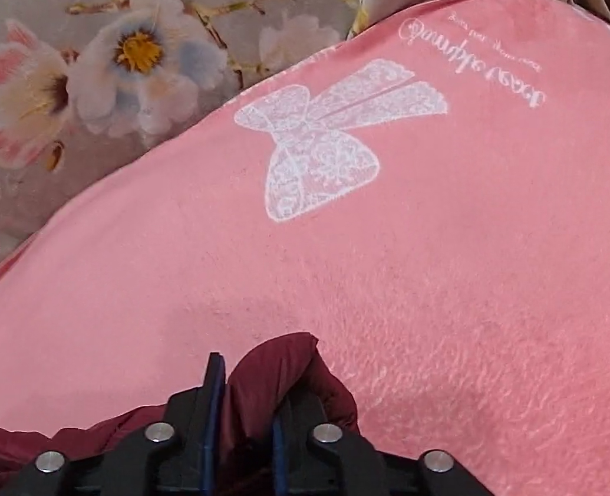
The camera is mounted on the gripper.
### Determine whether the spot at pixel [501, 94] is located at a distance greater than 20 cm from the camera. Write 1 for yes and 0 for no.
1

